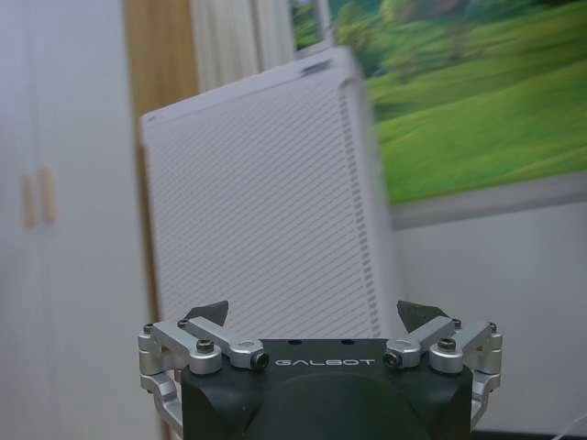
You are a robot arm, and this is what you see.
<question>Camera-to-spot at pixel (470, 258) range? Answer in a sentence.</question>
<answer>The depth of the spot at pixel (470, 258) is 109.6 cm.</answer>
<question>Which of the spot at pixel (69, 110) and the spot at pixel (380, 313) is at the front, depth-wise? Answer in a sentence.</question>
<answer>Between the spot at pixel (69, 110) and the spot at pixel (380, 313), the lens is nearest to the spot at pixel (380, 313).</answer>
<question>Find the distance between the spot at pixel (415, 91) and the camera. Answer in a sentence.</question>
<answer>From the lens, the spot at pixel (415, 91) is about 117.4 cm away.</answer>
<question>Tell me how far into the scene the spot at pixel (177, 226) sits, measured from the camera. Answer in a sentence.</question>
<answer>The distance from the camera to the spot at pixel (177, 226) is 87.0 cm.</answer>
<question>How far is the spot at pixel (535, 354) from where the picture was taken? Answer in a sentence.</question>
<answer>Relative to the camera, the spot at pixel (535, 354) sits at a depth of 102.3 cm.</answer>
<question>Estimate depth: the spot at pixel (467, 209). Answer in a sentence.</question>
<answer>The spot at pixel (467, 209) is at a depth of 110.3 cm.</answer>
